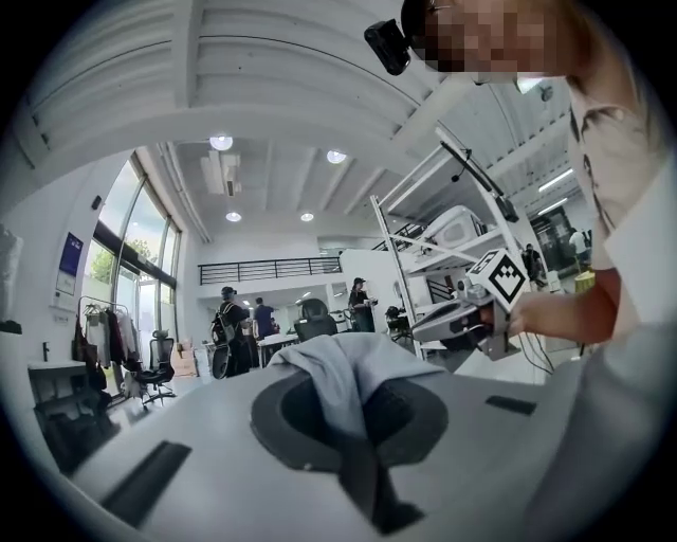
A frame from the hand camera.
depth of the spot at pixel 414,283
Approx. 429.5 cm.

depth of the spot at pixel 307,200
Approx. 655.6 cm.

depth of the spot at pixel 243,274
Approx. 577.6 cm.

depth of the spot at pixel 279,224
Approx. 685.8 cm.

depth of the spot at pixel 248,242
Approx. 611.4 cm.

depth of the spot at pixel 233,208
Approx. 554.9 cm.

